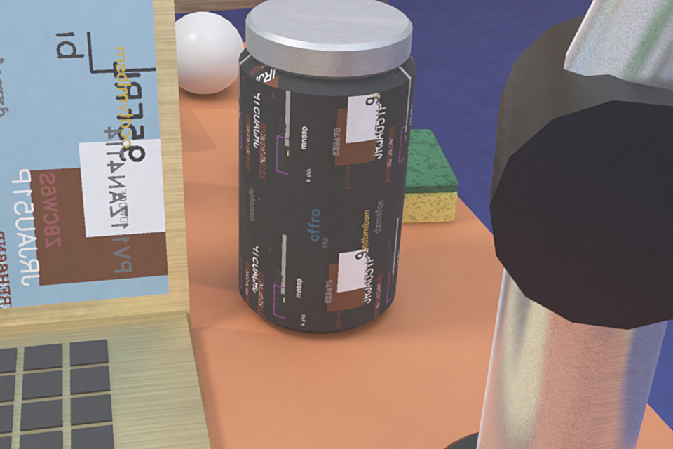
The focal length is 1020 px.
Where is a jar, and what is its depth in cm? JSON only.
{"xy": [322, 160], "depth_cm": 42.9}
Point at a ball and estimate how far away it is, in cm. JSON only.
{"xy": [207, 52], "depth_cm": 68.7}
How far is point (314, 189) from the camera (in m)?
0.436
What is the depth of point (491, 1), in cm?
359.8
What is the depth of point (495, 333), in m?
0.313
